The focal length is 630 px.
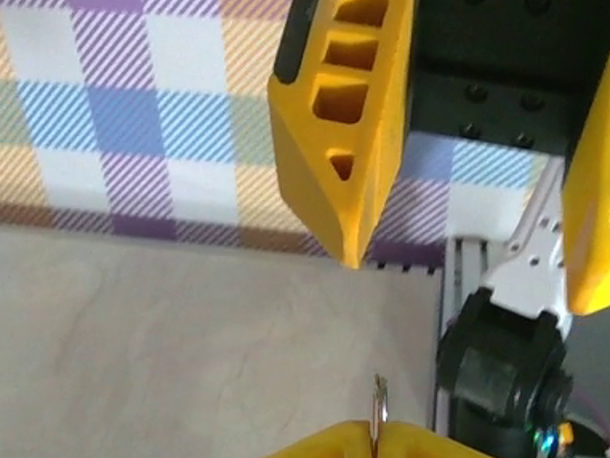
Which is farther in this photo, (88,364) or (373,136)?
(88,364)

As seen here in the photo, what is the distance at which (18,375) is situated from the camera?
1.949 feet

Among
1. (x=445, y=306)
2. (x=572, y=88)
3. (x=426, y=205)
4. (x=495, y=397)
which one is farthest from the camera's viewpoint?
(x=426, y=205)

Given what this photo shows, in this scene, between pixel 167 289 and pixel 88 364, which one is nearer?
pixel 88 364

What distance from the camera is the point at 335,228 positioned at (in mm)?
119

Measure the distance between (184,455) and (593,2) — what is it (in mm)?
463

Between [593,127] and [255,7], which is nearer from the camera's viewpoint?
[593,127]

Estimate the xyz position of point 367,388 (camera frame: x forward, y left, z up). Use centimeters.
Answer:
(56.1, -5.7, -14.2)

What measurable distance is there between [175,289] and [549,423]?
0.425m

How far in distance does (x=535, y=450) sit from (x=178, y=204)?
0.536 m

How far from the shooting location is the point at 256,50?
2.285 feet

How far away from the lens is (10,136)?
83.3 centimetres

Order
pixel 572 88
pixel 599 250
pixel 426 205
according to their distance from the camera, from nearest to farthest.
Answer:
pixel 599 250 < pixel 572 88 < pixel 426 205

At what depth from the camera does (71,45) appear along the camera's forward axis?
29.37 inches

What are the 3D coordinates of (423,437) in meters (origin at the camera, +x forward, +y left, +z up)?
(0.083, -0.016, -0.028)

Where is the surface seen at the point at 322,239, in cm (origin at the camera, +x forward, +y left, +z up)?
(12.8, -0.4, -0.2)

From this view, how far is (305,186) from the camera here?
4.95 inches

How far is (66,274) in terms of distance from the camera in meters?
0.723

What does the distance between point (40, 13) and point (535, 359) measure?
2.129ft

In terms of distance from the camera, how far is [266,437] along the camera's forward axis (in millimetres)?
521

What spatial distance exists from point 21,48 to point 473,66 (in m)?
0.722

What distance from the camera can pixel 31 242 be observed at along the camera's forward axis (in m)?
0.780

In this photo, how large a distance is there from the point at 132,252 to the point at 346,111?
26.05 inches
